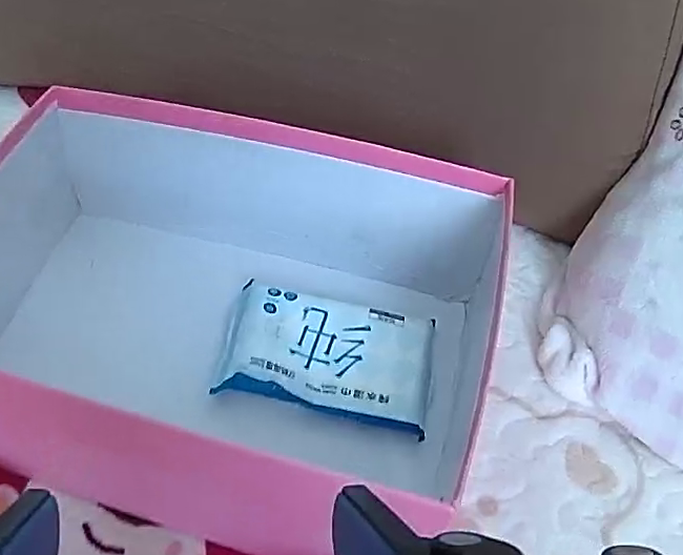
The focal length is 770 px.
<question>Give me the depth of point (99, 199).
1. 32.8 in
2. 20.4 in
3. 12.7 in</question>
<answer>2</answer>
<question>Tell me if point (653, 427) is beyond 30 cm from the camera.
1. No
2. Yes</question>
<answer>2</answer>
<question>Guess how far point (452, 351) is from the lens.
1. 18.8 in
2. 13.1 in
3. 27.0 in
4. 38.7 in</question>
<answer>1</answer>
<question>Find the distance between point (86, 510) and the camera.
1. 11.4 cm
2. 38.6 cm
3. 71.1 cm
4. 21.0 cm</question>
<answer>2</answer>
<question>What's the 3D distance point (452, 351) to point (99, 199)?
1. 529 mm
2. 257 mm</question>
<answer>2</answer>
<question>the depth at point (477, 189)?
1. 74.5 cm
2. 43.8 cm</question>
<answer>2</answer>
